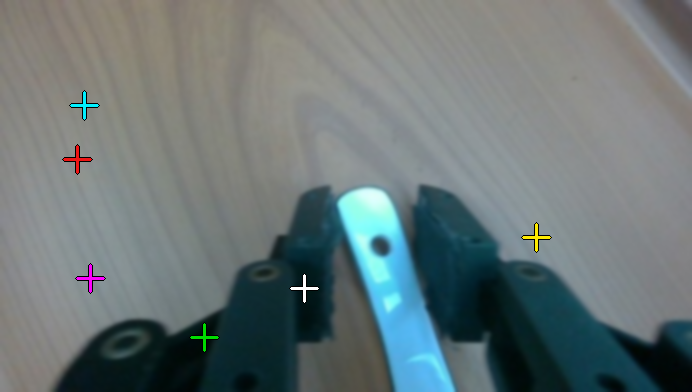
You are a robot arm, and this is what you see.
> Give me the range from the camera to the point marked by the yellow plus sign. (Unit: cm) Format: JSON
{"value_cm": 11}
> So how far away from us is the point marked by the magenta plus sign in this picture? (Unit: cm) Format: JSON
{"value_cm": 12}
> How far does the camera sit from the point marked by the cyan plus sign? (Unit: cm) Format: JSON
{"value_cm": 13}
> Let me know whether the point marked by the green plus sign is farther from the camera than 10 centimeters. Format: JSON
{"value": false}
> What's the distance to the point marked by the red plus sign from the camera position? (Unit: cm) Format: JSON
{"value_cm": 12}
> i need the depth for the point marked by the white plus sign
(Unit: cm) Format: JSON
{"value_cm": 7}
